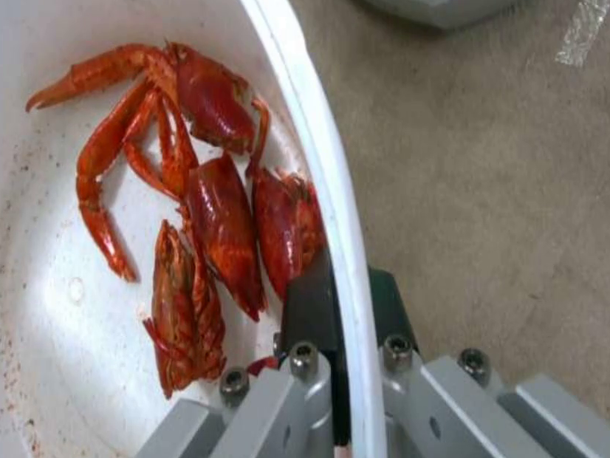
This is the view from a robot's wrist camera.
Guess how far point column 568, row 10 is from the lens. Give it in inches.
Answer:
25 in.
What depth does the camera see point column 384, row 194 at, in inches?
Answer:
28 in.
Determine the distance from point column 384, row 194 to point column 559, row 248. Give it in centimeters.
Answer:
31 cm.
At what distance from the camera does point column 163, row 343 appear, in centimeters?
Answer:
18 cm.
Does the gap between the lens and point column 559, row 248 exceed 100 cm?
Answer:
No.
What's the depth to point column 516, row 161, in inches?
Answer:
26 in.
